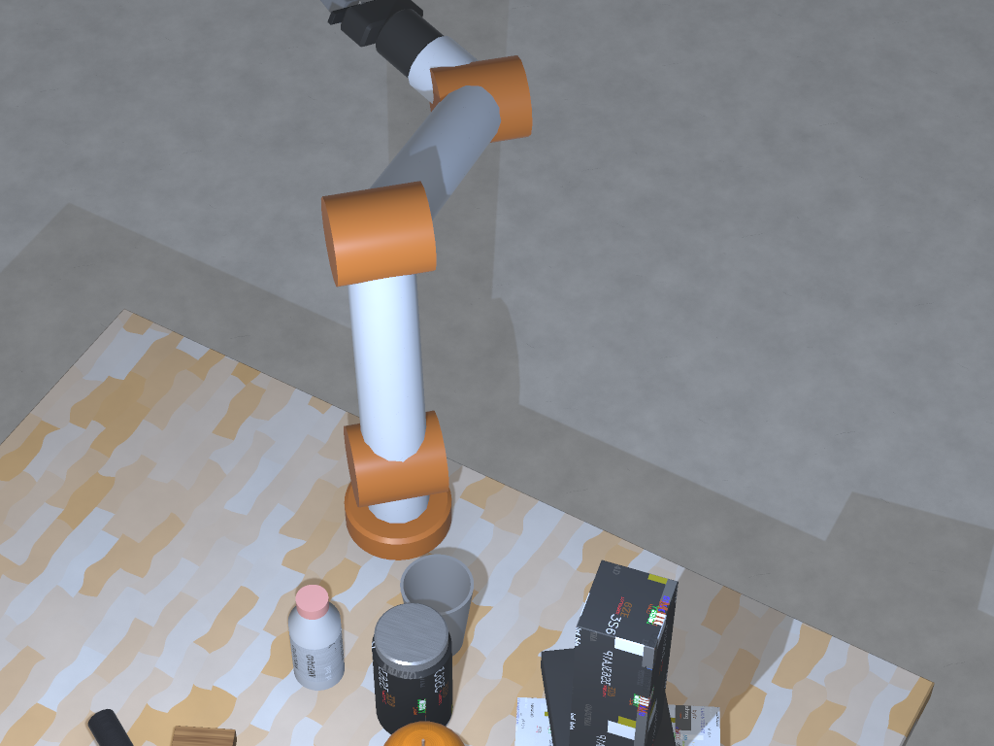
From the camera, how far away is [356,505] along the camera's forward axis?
220.1 centimetres

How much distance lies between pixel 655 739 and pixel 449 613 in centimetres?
22.1

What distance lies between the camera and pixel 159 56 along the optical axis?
359.7 centimetres

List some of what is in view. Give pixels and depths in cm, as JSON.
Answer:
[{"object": "jar", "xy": [412, 666], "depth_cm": 197.2}, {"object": "bottle", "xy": [315, 639], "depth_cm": 204.1}]

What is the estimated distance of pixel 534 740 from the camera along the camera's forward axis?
80.31 inches

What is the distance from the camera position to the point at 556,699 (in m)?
2.03

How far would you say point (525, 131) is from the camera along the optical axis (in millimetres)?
2192

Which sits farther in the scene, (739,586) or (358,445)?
(739,586)

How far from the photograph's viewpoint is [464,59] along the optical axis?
219.0cm

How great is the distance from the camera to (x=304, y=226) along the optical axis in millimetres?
3357

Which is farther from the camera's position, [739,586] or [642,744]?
[739,586]

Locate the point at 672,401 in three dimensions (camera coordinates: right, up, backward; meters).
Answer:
(0.248, -0.040, -3.144)

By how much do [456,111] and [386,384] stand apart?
27.4 cm

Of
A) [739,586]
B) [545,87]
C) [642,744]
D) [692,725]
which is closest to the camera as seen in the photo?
[642,744]

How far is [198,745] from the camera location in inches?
80.52

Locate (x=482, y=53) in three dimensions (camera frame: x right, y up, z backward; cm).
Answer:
(-2.3, 51.7, -360.6)

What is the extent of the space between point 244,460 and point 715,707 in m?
0.56

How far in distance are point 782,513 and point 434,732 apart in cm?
112.8
